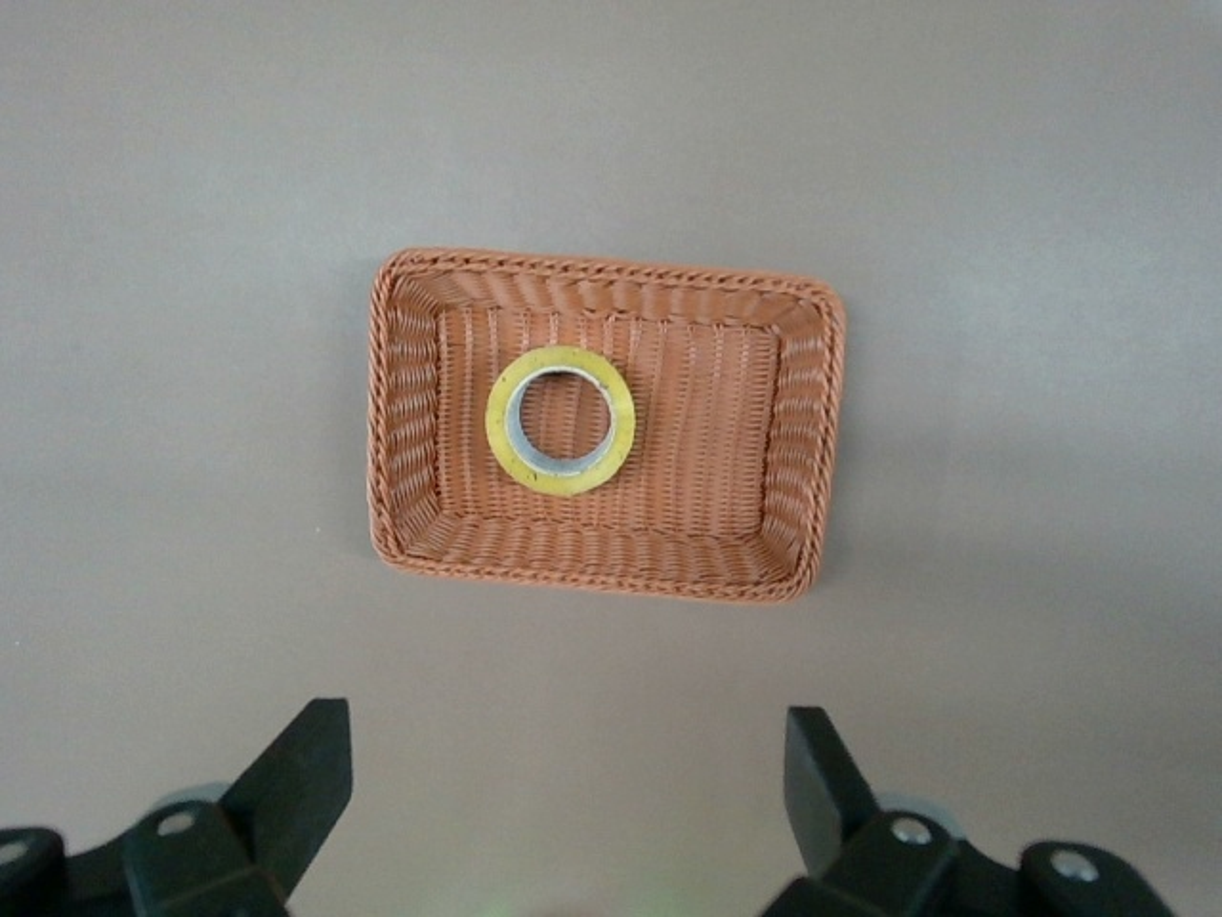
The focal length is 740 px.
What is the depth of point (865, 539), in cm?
61.8
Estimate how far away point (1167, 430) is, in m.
0.596
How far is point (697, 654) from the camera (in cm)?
63.9
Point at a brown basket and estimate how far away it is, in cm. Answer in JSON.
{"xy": [728, 358], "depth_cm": 59.6}
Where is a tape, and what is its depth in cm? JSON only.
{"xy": [548, 476], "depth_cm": 56.7}
